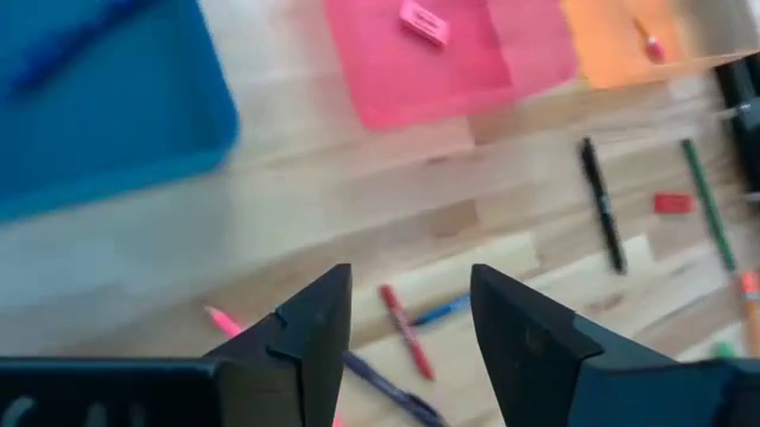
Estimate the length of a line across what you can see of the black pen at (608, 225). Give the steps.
True span ~ 14.3 cm
Edge pixels: (583, 140), (623, 273)
Span in pixels = sqrt((623 - 583)**2 + (273 - 140)**2) = 139 px
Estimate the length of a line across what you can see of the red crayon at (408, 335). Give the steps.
True span ~ 8.7 cm
Edge pixels: (383, 285), (431, 380)
Span in pixels = sqrt((431 - 383)**2 + (380 - 285)**2) = 106 px
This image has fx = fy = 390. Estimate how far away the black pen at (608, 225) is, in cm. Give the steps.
Distance = focal length * true span / span in pixels = 390 * 14.3 / 139 = 40.1 cm
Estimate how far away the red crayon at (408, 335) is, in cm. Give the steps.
Distance = focal length * true span / span in pixels = 390 * 8.7 / 106 = 32.0 cm
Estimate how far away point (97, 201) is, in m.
0.258
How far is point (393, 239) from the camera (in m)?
0.321
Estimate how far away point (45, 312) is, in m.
0.242
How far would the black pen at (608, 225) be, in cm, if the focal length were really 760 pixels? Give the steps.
Distance = focal length * true span / span in pixels = 760 * 14.3 / 139 = 78.2 cm
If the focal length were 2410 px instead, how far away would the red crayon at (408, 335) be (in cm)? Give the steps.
Distance = focal length * true span / span in pixels = 2410 * 8.7 / 106 = 197.8 cm
